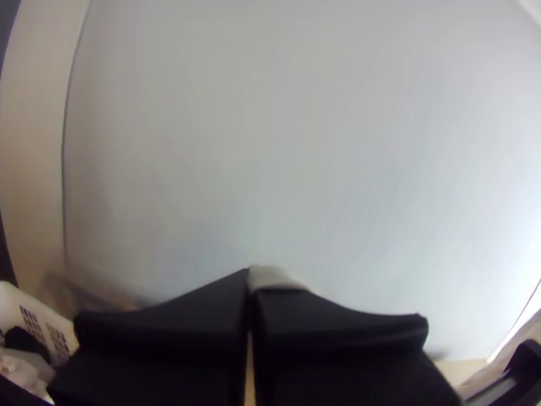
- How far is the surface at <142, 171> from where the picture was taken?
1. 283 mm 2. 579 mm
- 2
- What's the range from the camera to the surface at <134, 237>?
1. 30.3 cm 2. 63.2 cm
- 2
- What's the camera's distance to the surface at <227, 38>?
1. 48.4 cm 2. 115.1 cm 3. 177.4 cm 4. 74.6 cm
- 1
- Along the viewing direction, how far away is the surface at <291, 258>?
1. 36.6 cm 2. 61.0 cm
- 2
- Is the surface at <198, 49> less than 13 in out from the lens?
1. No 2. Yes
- 1
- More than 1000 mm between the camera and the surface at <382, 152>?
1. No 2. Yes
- 1
